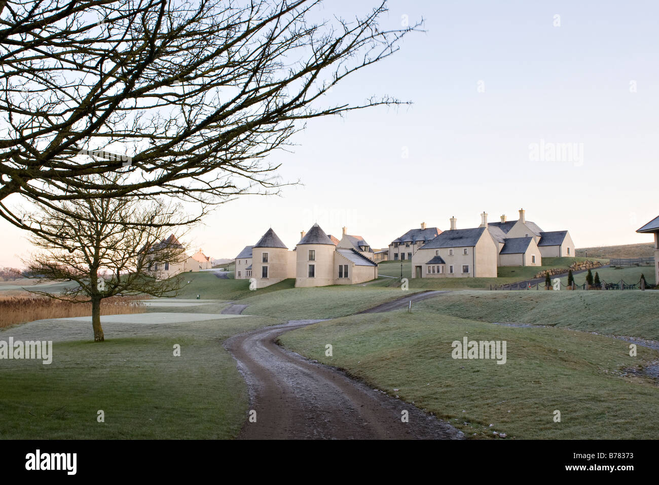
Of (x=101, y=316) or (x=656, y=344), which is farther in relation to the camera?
(x=101, y=316)

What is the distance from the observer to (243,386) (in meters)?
15.0

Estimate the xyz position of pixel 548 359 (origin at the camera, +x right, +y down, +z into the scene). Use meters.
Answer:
(8.36, 4.47, 17.80)

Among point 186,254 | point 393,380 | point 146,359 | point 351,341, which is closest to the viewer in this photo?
point 393,380

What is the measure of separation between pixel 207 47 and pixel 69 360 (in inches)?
608

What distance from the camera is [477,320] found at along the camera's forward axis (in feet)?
112

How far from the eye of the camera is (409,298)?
43219 millimetres

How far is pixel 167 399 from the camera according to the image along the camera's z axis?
1237 cm

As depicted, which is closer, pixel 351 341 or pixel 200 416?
pixel 200 416

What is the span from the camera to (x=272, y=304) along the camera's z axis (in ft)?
166

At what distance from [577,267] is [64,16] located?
260 ft

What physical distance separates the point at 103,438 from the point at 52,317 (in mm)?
38651

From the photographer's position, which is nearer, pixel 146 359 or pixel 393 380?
pixel 393 380

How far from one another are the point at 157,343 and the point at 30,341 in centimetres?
657

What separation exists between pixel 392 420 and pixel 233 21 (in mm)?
9855

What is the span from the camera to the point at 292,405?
12.6 m

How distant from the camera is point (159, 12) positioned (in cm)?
706

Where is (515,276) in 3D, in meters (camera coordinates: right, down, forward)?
(27.89, 5.12, 69.69)

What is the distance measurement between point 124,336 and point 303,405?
21.2 metres

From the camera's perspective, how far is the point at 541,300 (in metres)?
35.6

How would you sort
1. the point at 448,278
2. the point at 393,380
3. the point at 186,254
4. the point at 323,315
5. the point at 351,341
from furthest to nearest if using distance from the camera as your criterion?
1. the point at 448,278
2. the point at 323,315
3. the point at 186,254
4. the point at 351,341
5. the point at 393,380

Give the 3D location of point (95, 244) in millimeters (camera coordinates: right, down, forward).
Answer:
(-12609, 95, 25031)

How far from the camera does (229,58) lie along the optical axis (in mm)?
9477
